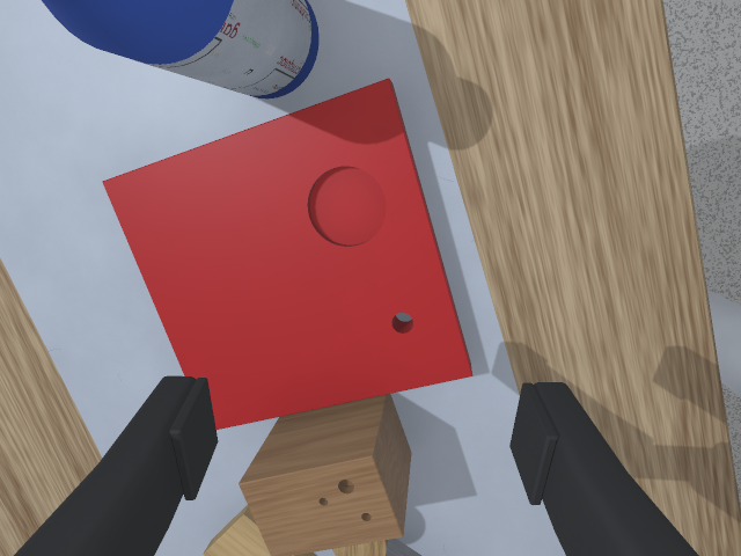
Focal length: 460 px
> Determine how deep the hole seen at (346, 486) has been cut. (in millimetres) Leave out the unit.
6
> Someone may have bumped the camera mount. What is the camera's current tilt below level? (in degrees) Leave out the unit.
73
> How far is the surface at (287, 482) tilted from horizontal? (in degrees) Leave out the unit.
0
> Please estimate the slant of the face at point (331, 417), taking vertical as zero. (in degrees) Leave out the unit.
0
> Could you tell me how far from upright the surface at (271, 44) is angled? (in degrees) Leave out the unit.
0
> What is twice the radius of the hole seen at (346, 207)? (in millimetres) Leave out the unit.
41
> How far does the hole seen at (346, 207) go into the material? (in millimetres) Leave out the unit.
5
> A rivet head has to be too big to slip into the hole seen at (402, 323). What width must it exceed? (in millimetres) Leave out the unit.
12
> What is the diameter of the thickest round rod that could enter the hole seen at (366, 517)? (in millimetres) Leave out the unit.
5
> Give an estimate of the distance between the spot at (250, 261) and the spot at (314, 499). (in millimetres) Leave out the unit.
127
